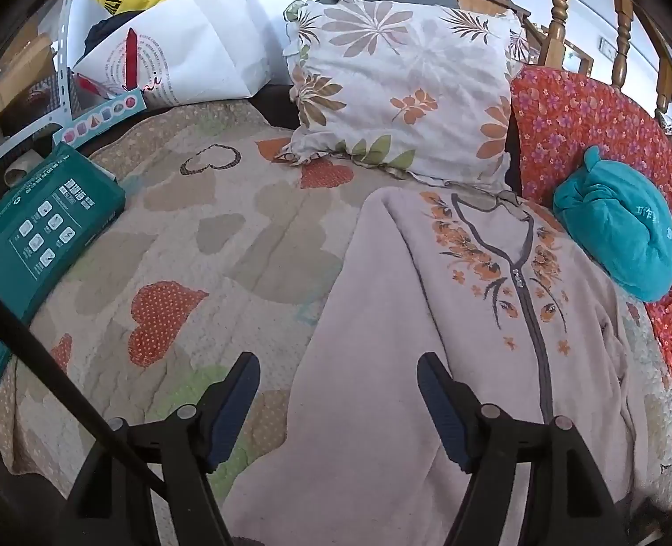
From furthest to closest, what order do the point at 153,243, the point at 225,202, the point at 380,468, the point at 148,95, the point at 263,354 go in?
the point at 148,95, the point at 225,202, the point at 153,243, the point at 263,354, the point at 380,468

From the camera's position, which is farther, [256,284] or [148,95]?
[148,95]

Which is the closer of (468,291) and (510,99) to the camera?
(468,291)

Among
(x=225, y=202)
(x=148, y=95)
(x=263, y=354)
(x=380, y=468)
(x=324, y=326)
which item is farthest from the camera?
(x=148, y=95)

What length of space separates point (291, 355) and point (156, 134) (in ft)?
1.629

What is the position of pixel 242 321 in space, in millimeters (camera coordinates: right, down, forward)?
(-80, 41, 221)

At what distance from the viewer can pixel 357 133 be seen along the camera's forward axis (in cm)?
41.5

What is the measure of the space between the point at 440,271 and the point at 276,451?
0.246 metres

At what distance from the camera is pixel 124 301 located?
8.14 inches

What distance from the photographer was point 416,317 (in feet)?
0.817

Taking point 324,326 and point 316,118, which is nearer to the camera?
point 324,326

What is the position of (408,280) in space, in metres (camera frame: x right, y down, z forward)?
(0.077, 0.008, 0.282)

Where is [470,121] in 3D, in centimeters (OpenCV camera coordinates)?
(22.3, -25.7, 36.4)

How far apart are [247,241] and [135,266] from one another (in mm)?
134

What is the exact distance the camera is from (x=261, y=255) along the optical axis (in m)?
0.277

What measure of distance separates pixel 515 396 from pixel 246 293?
26.2 centimetres

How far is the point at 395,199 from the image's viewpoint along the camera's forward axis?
37.5 cm

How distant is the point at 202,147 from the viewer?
1.422 feet

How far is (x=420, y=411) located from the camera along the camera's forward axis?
0.182m

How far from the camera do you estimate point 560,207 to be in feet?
1.366

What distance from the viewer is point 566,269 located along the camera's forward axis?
29.4cm

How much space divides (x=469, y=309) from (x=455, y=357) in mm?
62

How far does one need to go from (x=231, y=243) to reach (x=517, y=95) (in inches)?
22.72
